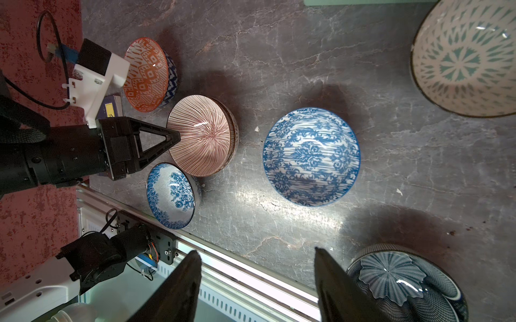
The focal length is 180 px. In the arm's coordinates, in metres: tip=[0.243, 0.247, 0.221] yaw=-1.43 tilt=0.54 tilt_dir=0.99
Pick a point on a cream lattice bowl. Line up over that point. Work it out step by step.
Cream lattice bowl: at (463, 58)
Going straight down, the gripper lands at: (308, 180)
Offset right in the picture ≈ 0.161 m
Offset up in the picture ≈ 0.142 m
Picture right, in the arm's axes = (cos(yaw), sin(yaw)) = (cos(-1.43), sin(-1.43)) = (0.140, -0.990)
Picture up, in the arm's axes = (-sin(yaw), cos(yaw)) = (0.990, 0.140)
Move = offset right × picture right + offset up × picture up = 0.161 × (0.140, -0.990) + 0.142 × (0.990, 0.140) = (0.163, -0.140) m
New position = tip + move = (0.243, 0.247) + (0.163, -0.140) = (0.406, 0.107) m
Length of the move = √(0.163² + (-0.140)²) = 0.215 m
Already lined up (within 0.02 m)? 0.215 ≥ 0.02, so no
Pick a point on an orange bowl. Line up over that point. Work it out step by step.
Orange bowl: at (145, 74)
Going straight down, the gripper lands at: (308, 180)
Offset right in the picture ≈ -0.320 m
Offset up in the picture ≈ 0.173 m
Picture right, in the arm's axes = (cos(yaw), sin(yaw)) = (cos(-1.43), sin(-1.43)) = (0.140, -0.990)
Picture up, in the arm's axes = (-sin(yaw), cos(yaw)) = (0.990, 0.140)
Move = offset right × picture right + offset up × picture up = -0.320 × (0.140, -0.990) + 0.173 × (0.990, 0.140) = (0.126, 0.341) m
New position = tip + move = (0.243, 0.247) + (0.126, 0.341) = (0.369, 0.588) m
Length of the move = √(0.126² + 0.341²) = 0.364 m
Already lined up (within 0.02 m)? 0.364 ≥ 0.02, so no
